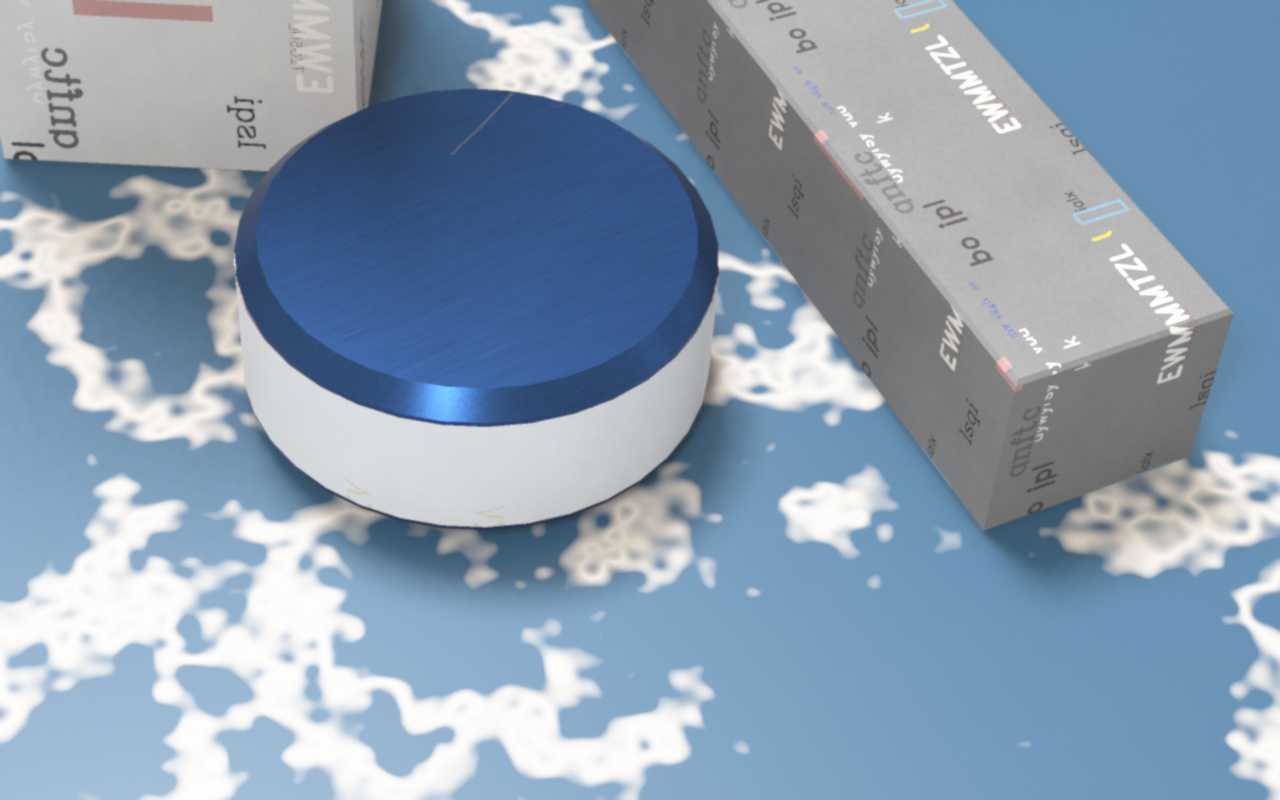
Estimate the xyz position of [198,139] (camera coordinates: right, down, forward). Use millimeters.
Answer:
(-86, -51, 503)

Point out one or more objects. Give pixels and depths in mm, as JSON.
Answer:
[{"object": "can", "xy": [476, 308], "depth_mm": 436}]

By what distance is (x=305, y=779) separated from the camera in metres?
0.411

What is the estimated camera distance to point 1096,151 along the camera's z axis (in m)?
0.528

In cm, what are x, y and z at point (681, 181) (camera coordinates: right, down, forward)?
(0.7, -3.9, 46.2)

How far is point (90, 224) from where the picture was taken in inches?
19.55

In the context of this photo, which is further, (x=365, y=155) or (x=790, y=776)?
(x=365, y=155)

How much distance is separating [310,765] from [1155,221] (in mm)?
208

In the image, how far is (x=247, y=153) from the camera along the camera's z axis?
50.6 centimetres

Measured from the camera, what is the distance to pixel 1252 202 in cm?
51.9

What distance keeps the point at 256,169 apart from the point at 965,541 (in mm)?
160

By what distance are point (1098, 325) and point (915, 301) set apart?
0.109ft

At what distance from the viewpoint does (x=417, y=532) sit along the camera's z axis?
44.7cm

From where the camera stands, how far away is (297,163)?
0.459 m

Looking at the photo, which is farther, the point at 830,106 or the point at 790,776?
the point at 830,106

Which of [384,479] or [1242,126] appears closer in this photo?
[384,479]

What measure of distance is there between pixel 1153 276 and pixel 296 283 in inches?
5.81

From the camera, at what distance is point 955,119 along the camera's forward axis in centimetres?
47.3
